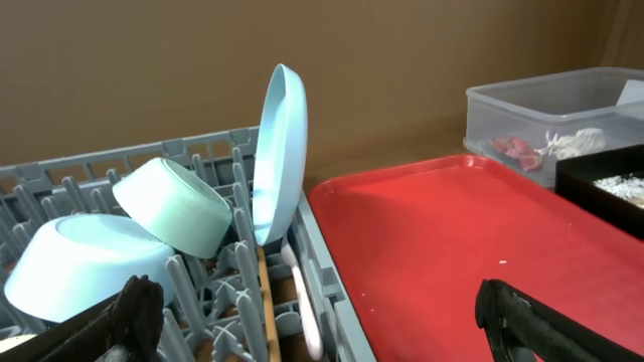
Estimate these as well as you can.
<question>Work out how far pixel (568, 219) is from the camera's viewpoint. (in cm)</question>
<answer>38</answer>
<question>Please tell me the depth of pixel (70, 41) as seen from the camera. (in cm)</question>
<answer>46</answer>
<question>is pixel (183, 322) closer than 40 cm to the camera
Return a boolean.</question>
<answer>True</answer>
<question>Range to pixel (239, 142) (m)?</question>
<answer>0.48</answer>
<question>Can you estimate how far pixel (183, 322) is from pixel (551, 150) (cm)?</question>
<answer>48</answer>
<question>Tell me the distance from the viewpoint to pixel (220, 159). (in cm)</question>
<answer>48</answer>
